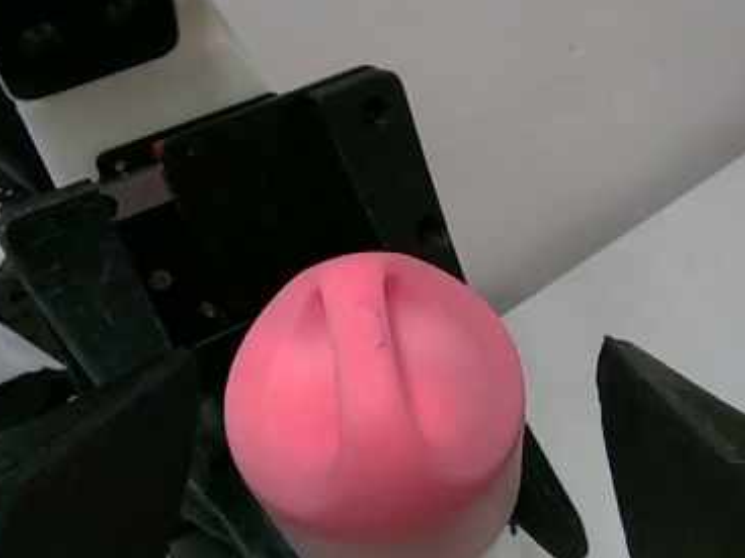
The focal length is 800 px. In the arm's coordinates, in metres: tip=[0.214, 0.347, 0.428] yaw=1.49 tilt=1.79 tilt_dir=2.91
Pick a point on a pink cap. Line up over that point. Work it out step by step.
Pink cap: at (375, 395)
Going straight down, the gripper lands at: (531, 505)
Gap right in the picture ~ 0.012 m, after correcting for the viewing angle (in raw pixels, the point is left of the landing spot)
Gap up in the picture ~ -0.033 m, after correcting for the viewing angle (in raw pixels, the point is above the landing spot)
Picture right, in the arm's axes = (cos(yaw), sin(yaw)) = (cos(1.49), sin(1.49)) = (0.081, 0.997)
Picture up, in the arm's axes = (-sin(yaw), cos(yaw)) = (-0.997, 0.081)
Move = gap right * picture right + gap up * picture up = 0.012 * (0.081, 0.997) + (-0.033) * (-0.997, 0.081) = (0.034, 0.009) m
Goal = tip + move = (0.214, 0.347) + (0.034, 0.009) = (0.248, 0.356) m
Distance to move = sqrt(0.034**2 + 0.009**2) = 0.035 m
Lined up before the move (within 0.02 m)? 0.035 >= 0.02, so no
